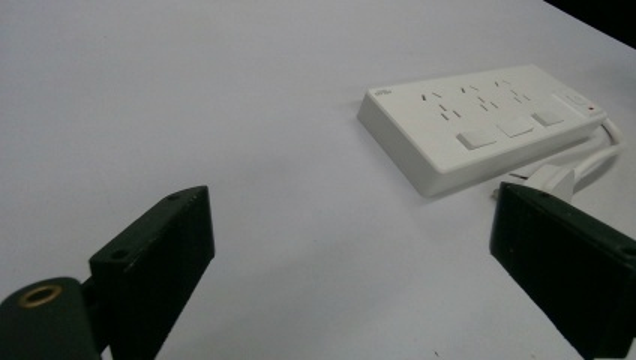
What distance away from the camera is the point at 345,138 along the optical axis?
0.235 metres

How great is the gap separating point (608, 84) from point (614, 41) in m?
0.193

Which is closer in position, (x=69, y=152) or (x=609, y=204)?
(x=69, y=152)

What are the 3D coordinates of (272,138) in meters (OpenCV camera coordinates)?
(-0.031, -0.028, 0.221)

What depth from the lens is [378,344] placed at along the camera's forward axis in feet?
0.480

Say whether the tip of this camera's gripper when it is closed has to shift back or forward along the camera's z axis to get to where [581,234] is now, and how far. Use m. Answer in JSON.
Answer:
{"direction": "back", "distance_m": 0.044}

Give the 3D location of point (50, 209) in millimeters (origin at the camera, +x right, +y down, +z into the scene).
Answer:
(-132, 14, 160)

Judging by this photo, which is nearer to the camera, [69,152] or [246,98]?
[69,152]

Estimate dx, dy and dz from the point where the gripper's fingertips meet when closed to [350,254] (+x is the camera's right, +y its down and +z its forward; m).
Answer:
(0.007, 0.032, 0.061)

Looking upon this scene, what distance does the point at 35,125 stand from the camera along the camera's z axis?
192 millimetres

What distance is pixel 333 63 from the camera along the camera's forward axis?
0.990 ft

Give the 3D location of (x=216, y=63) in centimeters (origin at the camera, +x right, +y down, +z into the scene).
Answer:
(-8.4, -9.6, 26.7)

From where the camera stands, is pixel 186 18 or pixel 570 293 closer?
pixel 570 293

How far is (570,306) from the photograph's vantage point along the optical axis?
7.2cm

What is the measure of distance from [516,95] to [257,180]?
233 mm

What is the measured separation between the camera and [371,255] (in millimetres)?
176

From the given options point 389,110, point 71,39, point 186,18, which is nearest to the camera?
point 389,110

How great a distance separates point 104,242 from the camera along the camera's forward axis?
0.154 m

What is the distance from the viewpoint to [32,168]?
0.173 metres

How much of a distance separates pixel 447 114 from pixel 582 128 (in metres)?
0.131

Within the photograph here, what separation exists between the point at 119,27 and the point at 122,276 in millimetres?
294

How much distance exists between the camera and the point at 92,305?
0.199ft

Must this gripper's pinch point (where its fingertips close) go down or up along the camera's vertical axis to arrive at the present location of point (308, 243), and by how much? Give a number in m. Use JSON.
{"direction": "down", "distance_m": 0.026}

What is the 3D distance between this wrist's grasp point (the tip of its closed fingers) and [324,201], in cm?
8.1

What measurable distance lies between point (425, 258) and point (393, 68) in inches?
8.08

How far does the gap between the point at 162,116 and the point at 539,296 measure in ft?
0.724

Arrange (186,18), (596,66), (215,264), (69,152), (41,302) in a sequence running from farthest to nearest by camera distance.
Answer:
(596,66) > (186,18) > (69,152) > (215,264) > (41,302)
